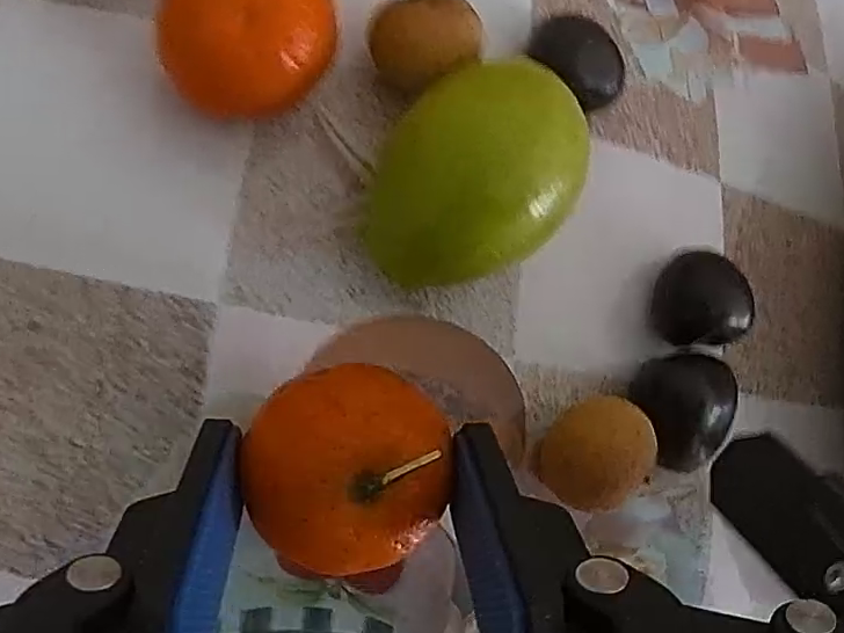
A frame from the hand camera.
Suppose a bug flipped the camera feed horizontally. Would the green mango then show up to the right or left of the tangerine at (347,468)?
left
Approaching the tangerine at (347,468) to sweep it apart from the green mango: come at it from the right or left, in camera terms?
right
